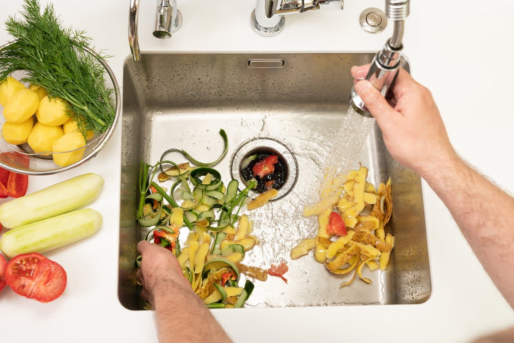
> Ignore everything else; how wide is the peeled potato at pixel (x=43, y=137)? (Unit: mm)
47 millimeters.
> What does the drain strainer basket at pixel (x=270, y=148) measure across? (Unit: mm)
107 millimeters.
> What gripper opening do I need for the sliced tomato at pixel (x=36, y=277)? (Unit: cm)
7.6 centimeters.
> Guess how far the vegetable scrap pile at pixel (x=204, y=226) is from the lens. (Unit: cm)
97.1 centimeters.
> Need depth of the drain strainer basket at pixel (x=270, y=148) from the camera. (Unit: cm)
103.0 centimeters.
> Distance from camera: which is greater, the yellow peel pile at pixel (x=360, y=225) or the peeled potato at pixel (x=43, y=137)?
The yellow peel pile.
